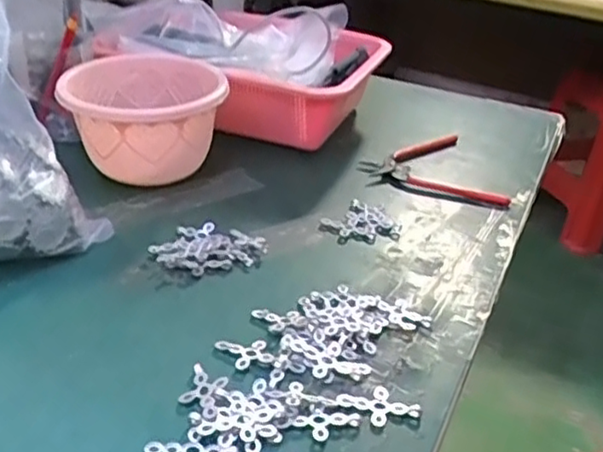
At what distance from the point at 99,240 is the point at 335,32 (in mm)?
365

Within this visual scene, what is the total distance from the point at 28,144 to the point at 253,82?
0.23m

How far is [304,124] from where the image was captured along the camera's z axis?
0.65 meters

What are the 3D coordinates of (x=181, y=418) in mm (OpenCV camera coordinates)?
(-69, 110, 384)

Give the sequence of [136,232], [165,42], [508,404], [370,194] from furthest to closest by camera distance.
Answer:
1. [508,404]
2. [165,42]
3. [370,194]
4. [136,232]

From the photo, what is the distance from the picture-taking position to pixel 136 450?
364 millimetres

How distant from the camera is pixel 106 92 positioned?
2.083ft

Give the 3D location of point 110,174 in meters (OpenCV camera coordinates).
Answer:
(-0.172, -0.046, 0.604)

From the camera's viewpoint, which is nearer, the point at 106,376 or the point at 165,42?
the point at 106,376

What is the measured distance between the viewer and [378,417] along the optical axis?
39.2cm

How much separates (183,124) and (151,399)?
0.853 feet

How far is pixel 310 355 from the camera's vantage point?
42.7 cm

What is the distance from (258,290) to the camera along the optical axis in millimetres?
490

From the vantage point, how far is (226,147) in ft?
2.22

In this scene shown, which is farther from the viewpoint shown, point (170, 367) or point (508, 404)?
point (508, 404)

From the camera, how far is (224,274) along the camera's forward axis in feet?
1.67

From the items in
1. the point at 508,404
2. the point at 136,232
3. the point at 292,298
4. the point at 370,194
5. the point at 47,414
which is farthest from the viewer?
the point at 508,404

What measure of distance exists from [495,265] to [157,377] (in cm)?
28.7

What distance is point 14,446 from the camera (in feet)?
1.19

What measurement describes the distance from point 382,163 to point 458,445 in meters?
0.80

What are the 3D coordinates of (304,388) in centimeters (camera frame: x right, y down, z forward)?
(0.2, 10.0, 41.0)

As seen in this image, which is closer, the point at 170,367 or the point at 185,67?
the point at 170,367

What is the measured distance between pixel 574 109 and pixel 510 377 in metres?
0.79
